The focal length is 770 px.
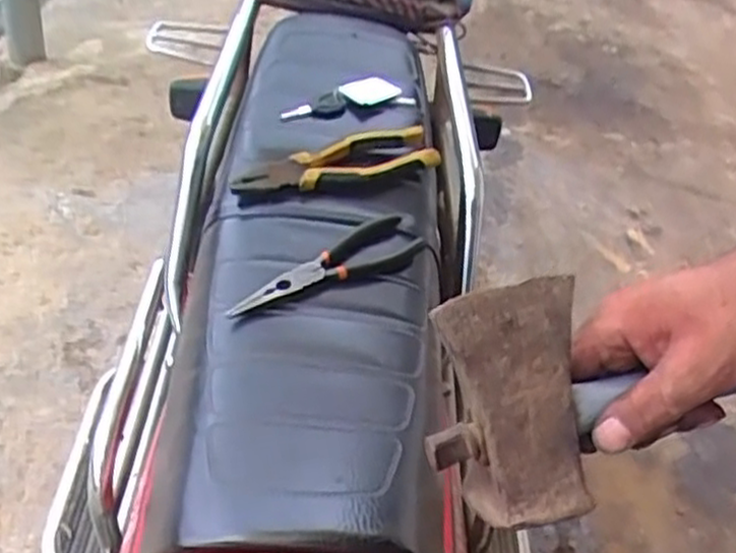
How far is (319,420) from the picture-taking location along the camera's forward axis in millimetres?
556

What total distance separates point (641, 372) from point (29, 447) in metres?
1.33

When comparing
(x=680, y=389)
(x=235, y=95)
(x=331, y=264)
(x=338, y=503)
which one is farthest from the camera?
(x=235, y=95)

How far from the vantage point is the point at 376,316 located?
0.64 meters

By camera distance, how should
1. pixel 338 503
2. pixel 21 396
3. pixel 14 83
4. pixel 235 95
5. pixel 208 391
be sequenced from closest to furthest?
pixel 338 503
pixel 208 391
pixel 235 95
pixel 21 396
pixel 14 83

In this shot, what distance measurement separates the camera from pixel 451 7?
1050 mm

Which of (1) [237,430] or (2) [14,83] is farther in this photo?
(2) [14,83]

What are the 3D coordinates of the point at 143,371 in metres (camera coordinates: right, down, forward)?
(-0.243, 0.103, 0.839)

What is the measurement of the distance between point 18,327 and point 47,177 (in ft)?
1.99

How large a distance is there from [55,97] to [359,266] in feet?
6.93

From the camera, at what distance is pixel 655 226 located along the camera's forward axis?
2451 millimetres

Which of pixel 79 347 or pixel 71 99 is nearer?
pixel 79 347

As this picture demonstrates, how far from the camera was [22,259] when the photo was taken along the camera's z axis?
6.020 ft

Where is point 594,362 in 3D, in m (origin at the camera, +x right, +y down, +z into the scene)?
(0.121, 0.046, 0.413)

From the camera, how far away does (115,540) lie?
737 millimetres

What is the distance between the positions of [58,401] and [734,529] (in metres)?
1.37

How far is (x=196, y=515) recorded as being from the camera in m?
0.48

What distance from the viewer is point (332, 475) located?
1.690 ft

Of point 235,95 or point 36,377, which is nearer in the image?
point 235,95

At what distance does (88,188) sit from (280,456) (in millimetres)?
1766

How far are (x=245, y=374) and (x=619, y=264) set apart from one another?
190.6 centimetres

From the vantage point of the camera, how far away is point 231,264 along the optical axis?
655mm

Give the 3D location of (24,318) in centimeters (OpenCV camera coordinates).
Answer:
(-73.9, 9.1, 166.6)
